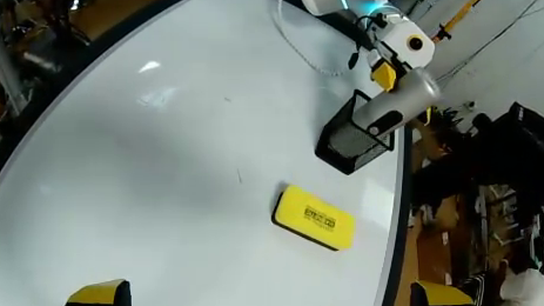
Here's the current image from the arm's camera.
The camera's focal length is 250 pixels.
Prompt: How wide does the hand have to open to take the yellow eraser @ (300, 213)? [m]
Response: 0.050 m.

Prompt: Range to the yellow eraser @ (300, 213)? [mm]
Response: 299 mm.

